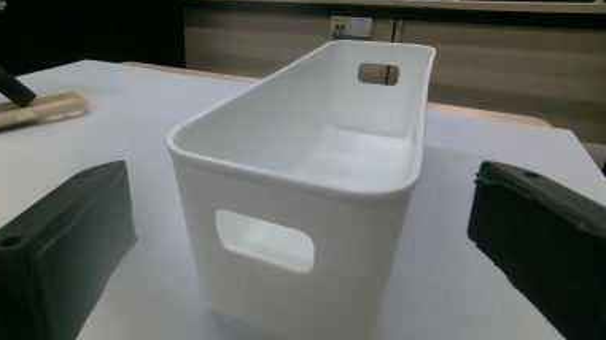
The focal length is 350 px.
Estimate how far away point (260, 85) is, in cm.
20.6
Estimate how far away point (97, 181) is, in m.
0.074
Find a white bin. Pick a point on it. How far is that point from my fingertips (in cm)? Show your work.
Where the fingertips would meet: pixel (295, 175), depth ≈ 11.2 cm
White bin: pixel (298, 156), depth ≈ 30.7 cm
Forward = object depth - fingertip depth = 30.7 - 11.2 = 19.5 cm
Right of the fingertips ≈ 1.8 cm
Down from the fingertips ≈ -0.2 cm
Total distance = sqrt(forward^2 + right^2 + down^2) = sqrt(19.5^2 + 1.8^2 + (-0.2)^2) = 19.6 cm
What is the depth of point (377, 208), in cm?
10.7
